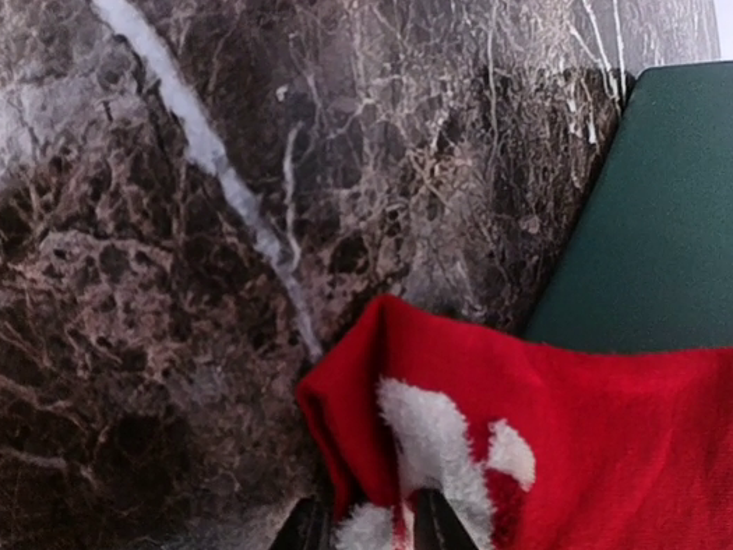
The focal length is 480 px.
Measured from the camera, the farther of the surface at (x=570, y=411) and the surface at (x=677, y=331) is the surface at (x=677, y=331).
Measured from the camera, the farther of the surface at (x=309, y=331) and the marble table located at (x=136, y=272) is the surface at (x=309, y=331).
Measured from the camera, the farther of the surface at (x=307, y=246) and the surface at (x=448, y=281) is the surface at (x=448, y=281).
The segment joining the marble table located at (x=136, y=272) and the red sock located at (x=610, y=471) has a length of 89 millimeters.
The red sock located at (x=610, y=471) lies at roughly 75 millimeters from the camera.
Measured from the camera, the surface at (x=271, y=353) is 91 millimeters away.
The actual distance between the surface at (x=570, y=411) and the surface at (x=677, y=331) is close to 51 millimeters.
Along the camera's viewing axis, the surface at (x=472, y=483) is 80 millimeters out.
